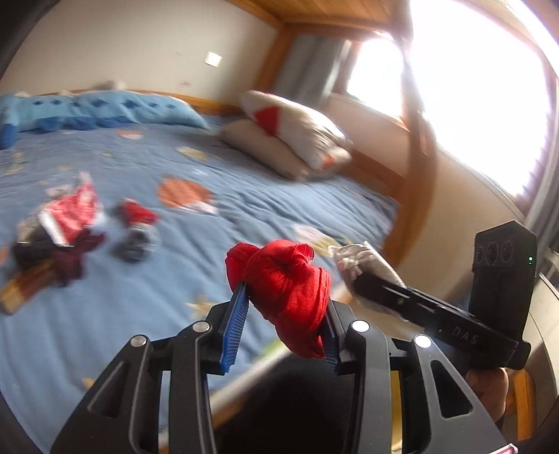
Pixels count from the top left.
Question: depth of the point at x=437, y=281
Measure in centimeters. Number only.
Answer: 104.9

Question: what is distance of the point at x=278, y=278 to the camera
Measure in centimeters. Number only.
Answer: 10.9

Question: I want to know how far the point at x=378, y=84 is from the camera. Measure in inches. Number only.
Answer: 41.2

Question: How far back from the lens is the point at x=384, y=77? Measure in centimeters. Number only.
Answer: 101.2

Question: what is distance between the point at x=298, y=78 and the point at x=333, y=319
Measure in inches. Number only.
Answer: 64.4

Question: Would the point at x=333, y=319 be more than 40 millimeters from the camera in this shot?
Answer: yes

